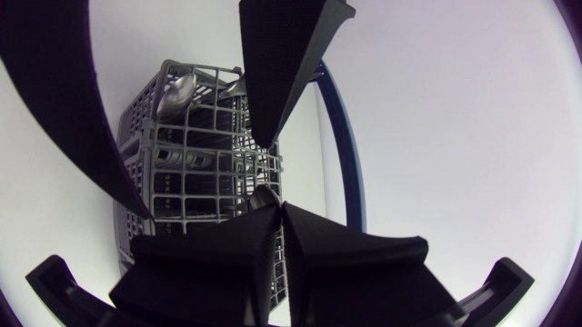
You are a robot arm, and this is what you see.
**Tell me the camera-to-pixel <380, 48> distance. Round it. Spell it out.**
Sixty-seven centimetres

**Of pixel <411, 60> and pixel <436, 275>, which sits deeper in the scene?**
Pixel <411, 60>

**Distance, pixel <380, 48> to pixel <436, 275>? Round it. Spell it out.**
Eighty-four centimetres

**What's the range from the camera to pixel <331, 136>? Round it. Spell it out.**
Seventy-two centimetres

